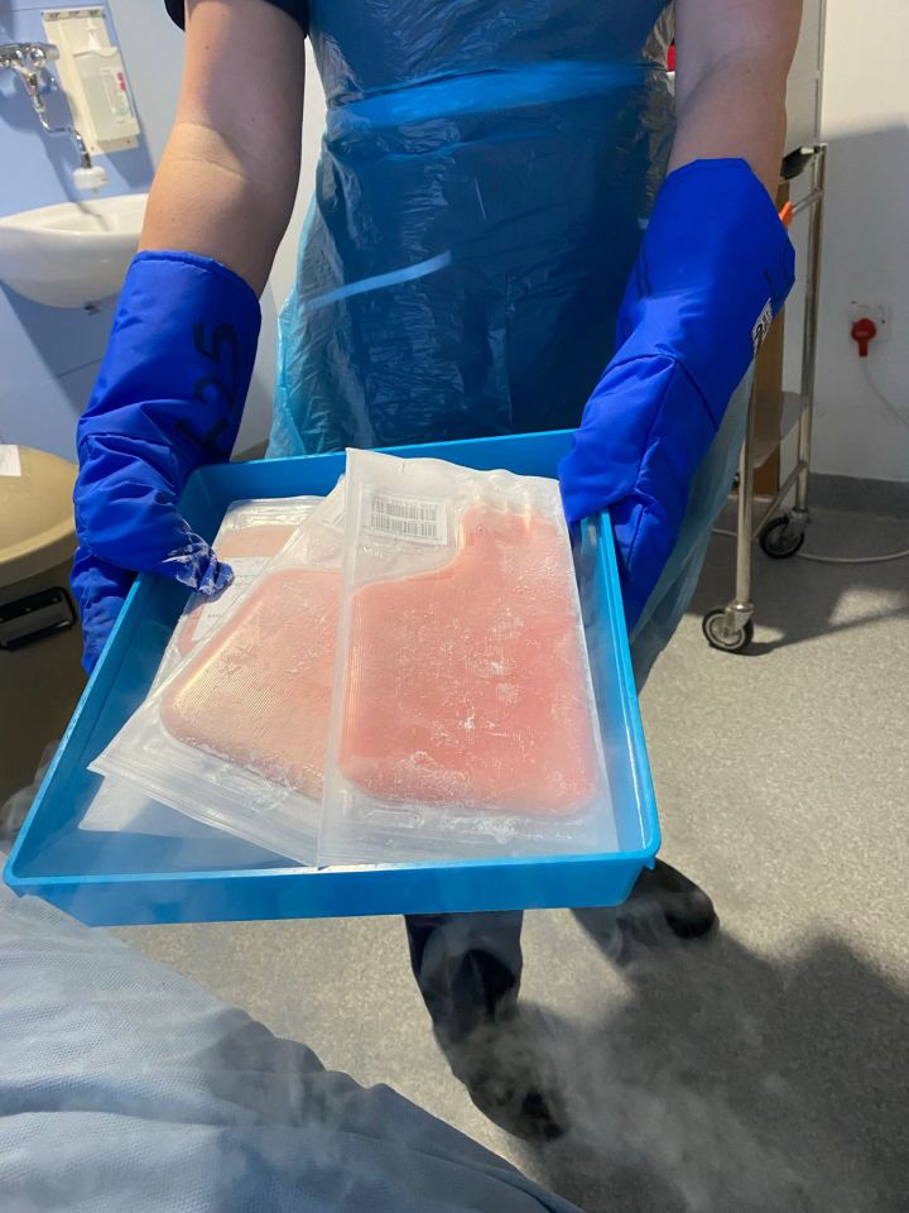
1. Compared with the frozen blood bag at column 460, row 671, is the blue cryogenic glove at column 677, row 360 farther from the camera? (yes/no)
Yes
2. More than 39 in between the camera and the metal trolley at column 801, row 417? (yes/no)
Yes
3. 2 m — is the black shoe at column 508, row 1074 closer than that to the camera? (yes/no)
Yes
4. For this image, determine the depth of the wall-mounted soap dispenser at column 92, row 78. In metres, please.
I'd estimate 2.085 m.
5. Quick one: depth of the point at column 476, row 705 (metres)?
Maybe 0.690 m.
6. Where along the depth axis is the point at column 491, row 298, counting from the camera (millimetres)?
I'd estimate 975 mm.
